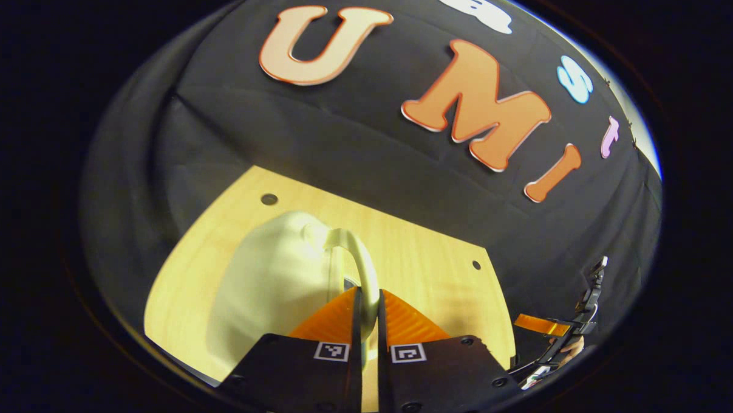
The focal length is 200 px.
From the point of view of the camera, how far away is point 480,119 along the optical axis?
384 millimetres

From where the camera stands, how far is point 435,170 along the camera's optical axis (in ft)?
1.794

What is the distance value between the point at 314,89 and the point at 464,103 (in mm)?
387

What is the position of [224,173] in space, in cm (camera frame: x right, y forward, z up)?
(-58.1, 62.9, 15.3)

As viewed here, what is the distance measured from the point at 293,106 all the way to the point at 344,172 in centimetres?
29.3

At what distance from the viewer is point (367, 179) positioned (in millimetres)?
630

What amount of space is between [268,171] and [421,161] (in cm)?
53.8

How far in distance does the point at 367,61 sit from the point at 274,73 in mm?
262

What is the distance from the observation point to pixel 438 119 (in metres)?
0.422

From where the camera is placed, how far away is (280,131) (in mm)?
525

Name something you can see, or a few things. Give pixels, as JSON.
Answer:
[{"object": "small pale suitcase", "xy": [274, 289]}, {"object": "worktop", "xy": [419, 253]}]

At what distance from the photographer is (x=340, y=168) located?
2.012 feet

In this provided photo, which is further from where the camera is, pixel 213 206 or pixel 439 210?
pixel 439 210

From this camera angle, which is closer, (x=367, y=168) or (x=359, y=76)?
(x=359, y=76)

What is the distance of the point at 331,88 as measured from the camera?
1.355ft

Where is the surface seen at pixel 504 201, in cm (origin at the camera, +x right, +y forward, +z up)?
(47.3, 54.3, 2.2)

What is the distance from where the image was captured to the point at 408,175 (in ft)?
1.915

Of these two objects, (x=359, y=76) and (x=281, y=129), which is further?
(x=281, y=129)
